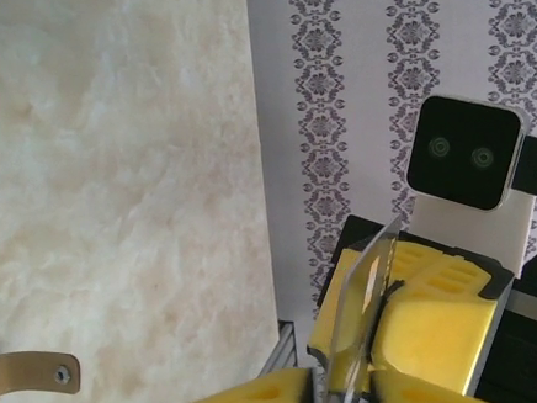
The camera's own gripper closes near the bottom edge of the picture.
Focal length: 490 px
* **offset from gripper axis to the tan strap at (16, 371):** 0.170 m to the left and 0.112 m down
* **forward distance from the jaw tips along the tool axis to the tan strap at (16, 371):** 0.119 m
